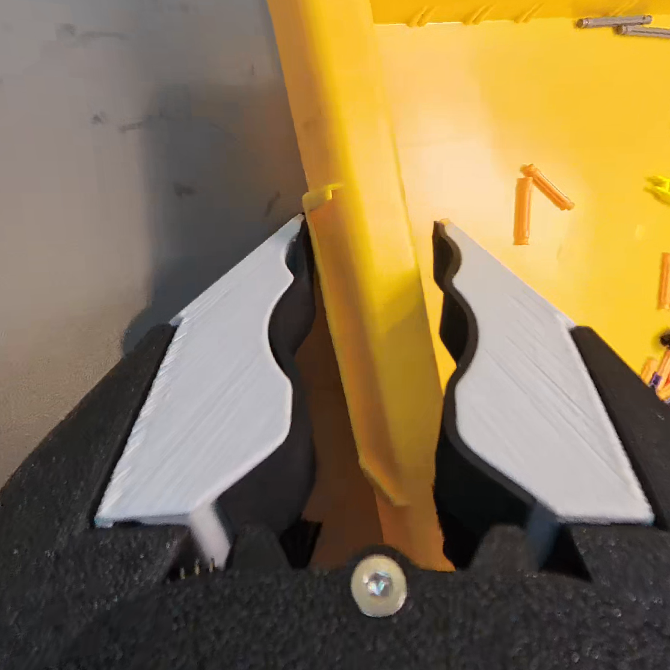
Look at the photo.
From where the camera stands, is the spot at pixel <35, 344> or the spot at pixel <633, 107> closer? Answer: It's the spot at pixel <35, 344>.
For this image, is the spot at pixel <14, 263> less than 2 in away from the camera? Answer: No
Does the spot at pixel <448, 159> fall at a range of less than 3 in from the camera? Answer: No
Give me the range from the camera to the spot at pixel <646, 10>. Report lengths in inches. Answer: That's 6.8 in.
